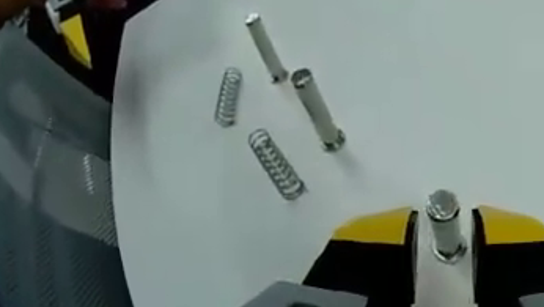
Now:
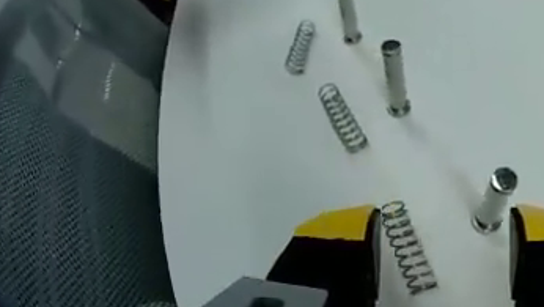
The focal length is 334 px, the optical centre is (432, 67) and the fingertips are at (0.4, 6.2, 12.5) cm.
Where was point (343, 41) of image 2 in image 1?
[270, 82]
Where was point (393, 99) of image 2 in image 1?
[323, 134]
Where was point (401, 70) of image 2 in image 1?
[320, 99]
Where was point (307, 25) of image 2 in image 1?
[232, 73]
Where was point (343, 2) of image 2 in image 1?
[261, 41]
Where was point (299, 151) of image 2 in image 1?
[240, 207]
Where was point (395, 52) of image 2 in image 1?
[307, 82]
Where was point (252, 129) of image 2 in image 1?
[194, 192]
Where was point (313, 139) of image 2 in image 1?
[253, 191]
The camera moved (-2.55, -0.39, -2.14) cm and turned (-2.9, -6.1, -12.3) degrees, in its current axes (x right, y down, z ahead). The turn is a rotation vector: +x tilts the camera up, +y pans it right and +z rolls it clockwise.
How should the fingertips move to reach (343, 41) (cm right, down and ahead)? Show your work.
Match in image 1: (270, 82)
Lens distortion: too large to triangulate
Depth ≈ 28.0 cm
Right of the camera = (x - centre x) × depth / focal length = (343 - 432) × 28.0 / 334 = -7.5 cm
Down from the camera = (y - centre y) × depth / focal length = (41 - 67) × 28.0 / 334 = -2.2 cm
From the fingertips = (right, down, depth) - fingertips = (-7.5, -2.2, 28.0) - (0.4, 6.2, 12.5) = (-7.9, -8.4, 15.5) cm
Would the fingertips close on that exact spot? no
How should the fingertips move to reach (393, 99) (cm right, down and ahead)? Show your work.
Match in image 1: (323, 134)
Lens distortion: too large to triangulate
Depth ≈ 21.4 cm
Right of the camera = (x - centre x) × depth / focal length = (393 - 432) × 21.4 / 334 = -2.5 cm
Down from the camera = (y - centre y) × depth / focal length = (99 - 67) × 21.4 / 334 = 2.1 cm
From the fingertips = (right, down, depth) - fingertips = (-2.5, 2.1, 21.4) - (0.4, 6.2, 12.5) = (-2.9, -4.1, 8.9) cm
Would the fingertips close on that exact spot? no
